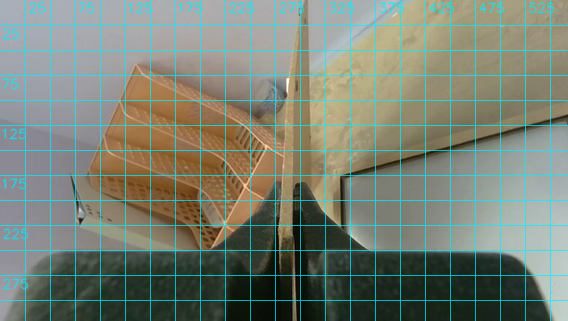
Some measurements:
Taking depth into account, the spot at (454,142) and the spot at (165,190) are 614 mm apart.
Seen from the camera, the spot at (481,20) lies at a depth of 467 mm.
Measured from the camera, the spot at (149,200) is 742 mm away.
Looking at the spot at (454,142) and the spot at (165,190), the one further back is the spot at (165,190).
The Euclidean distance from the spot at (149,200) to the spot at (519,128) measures 661 mm.
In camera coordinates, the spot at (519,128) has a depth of 398 mm.
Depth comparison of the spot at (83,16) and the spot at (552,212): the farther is the spot at (83,16).
